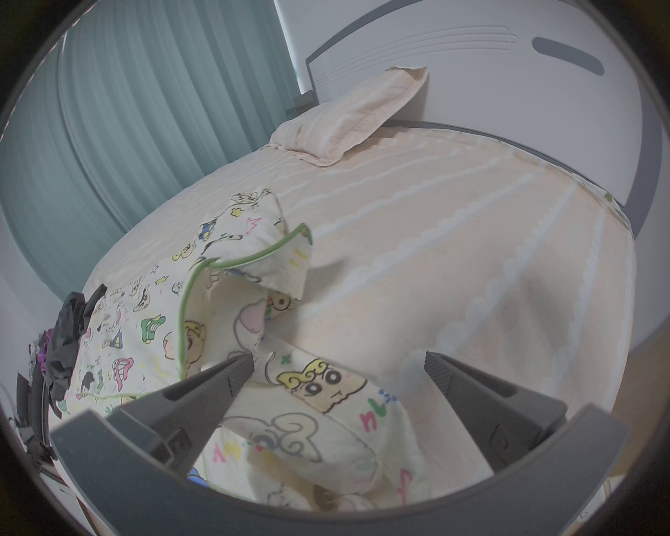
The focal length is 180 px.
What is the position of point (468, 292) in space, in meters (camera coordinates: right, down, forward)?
(0.099, 0.018, 0.115)

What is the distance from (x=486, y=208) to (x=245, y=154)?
1.550 metres

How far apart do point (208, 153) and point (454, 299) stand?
1.617 m

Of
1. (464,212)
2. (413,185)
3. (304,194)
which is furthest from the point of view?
(304,194)

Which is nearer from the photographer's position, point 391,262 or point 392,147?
point 391,262

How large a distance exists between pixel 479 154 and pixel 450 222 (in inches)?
11.07

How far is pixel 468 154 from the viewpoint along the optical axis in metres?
0.278

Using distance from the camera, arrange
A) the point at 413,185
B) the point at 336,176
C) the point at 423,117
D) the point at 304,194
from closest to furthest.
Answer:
the point at 413,185, the point at 304,194, the point at 336,176, the point at 423,117

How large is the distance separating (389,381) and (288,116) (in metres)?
1.727

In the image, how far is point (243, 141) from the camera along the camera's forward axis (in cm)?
110.2

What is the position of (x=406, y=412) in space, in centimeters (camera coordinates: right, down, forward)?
(3.9, 7.8, 7.8)

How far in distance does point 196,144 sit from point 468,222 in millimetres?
1615

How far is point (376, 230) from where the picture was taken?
0.180 m

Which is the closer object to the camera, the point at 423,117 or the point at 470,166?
the point at 470,166

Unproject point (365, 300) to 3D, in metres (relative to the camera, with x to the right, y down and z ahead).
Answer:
(0.023, 0.024, 0.131)

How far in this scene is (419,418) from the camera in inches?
2.94

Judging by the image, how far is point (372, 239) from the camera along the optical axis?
17.3 cm

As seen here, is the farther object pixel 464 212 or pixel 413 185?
pixel 413 185

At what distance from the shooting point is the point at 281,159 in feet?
1.566

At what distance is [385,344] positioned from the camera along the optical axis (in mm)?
107

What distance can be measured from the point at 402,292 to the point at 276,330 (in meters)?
0.099

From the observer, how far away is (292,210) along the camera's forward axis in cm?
24.4

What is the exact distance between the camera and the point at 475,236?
0.148m
